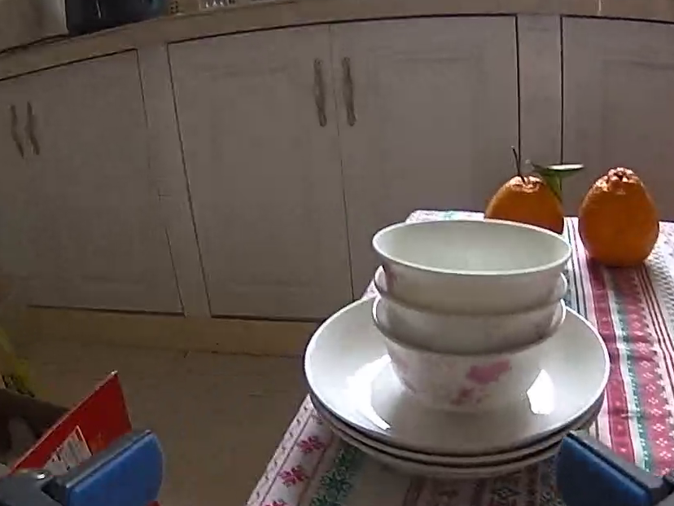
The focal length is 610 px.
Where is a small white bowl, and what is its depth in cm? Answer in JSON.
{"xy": [436, 331], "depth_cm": 30.2}
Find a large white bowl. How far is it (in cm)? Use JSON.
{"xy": [472, 287], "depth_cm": 28.7}
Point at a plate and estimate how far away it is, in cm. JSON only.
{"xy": [350, 376], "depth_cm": 37.1}
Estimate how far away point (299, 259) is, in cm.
138.6
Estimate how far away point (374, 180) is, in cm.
126.3
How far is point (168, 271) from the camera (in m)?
1.479
